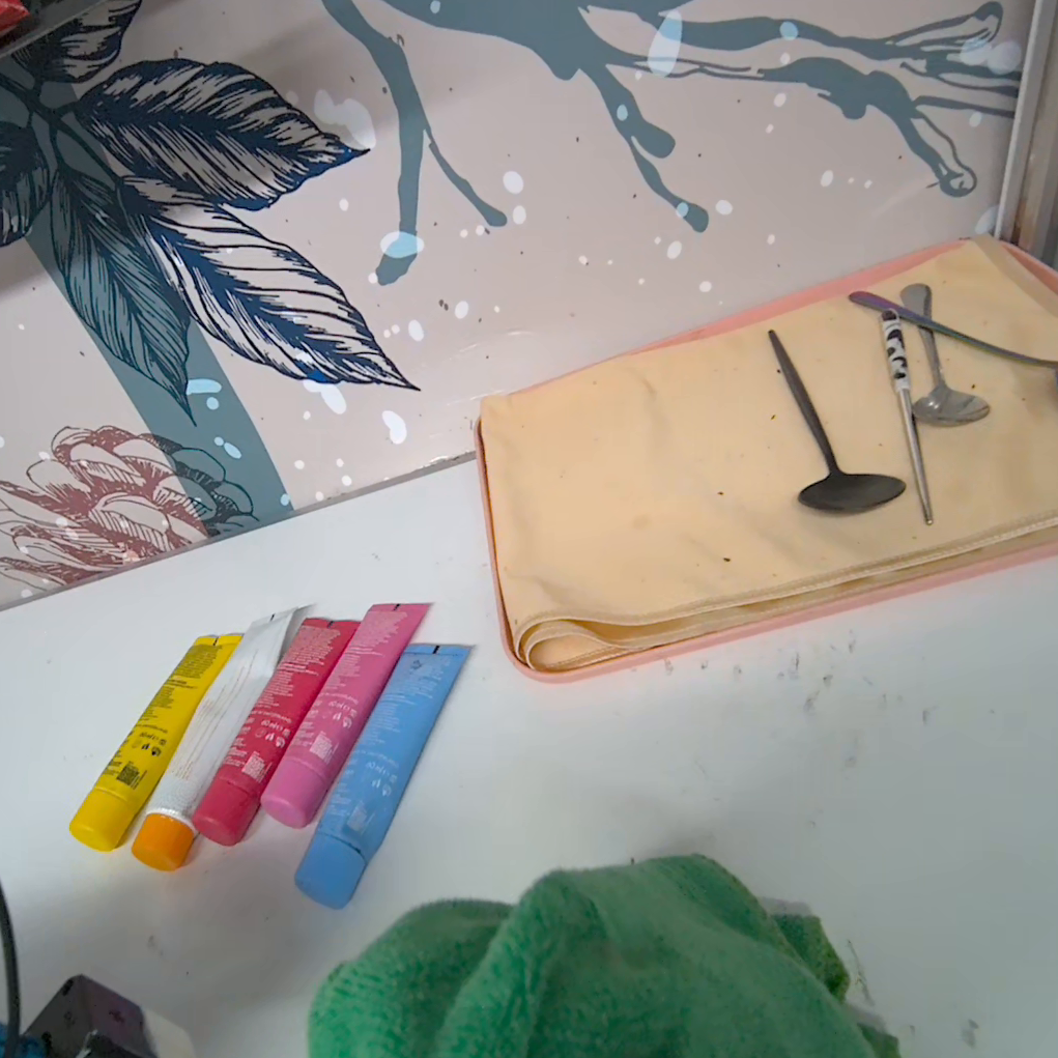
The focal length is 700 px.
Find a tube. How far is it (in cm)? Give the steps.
Pixel: (380, 765)
Edge pixels: (318, 901), (434, 647)
Size in the image = sqrt((434 - 318)**2 + (901 - 647)**2) = 279 px
Actual size ~ 14.3 cm
Depth = focal length * actual size / size in the image = 700 * 14.3 / 279 = 35.9 cm
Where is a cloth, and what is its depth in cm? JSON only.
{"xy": [650, 459], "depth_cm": 44.8}
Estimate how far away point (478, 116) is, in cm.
45.7
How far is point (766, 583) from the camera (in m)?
0.362
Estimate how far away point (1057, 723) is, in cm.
28.2
